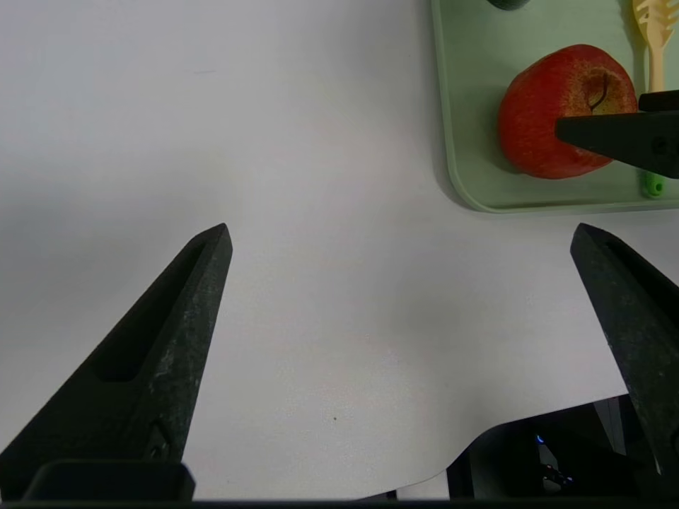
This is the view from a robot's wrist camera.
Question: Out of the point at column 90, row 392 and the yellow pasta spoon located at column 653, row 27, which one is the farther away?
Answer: Looking at the point at column 90, row 392 and the yellow pasta spoon located at column 653, row 27, the one further back is the yellow pasta spoon located at column 653, row 27.

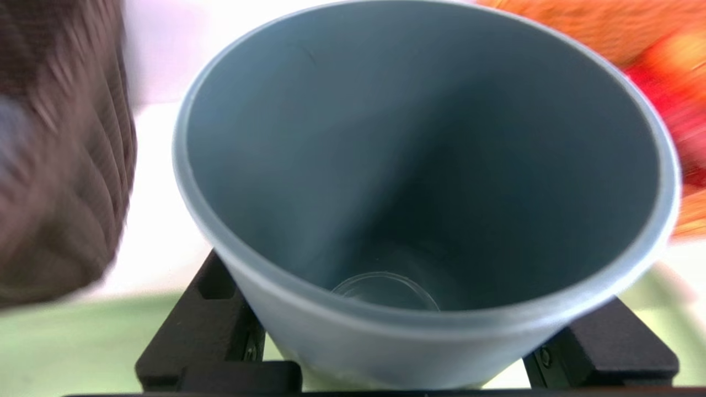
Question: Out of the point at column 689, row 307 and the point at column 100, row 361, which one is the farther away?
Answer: Looking at the point at column 689, row 307 and the point at column 100, row 361, the one further back is the point at column 689, row 307.

